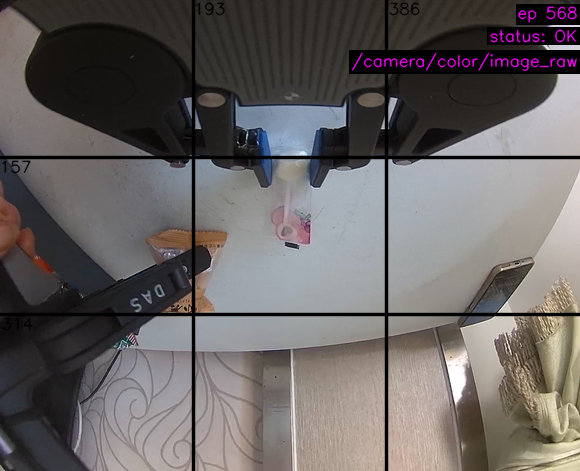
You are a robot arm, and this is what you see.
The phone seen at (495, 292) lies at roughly 30.1 cm from the camera.
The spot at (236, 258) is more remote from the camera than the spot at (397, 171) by 6.7 cm.
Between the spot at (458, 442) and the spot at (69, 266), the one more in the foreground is the spot at (69, 266).
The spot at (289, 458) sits 33.9 cm from the camera.
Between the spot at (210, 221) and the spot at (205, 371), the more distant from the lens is the spot at (205, 371).
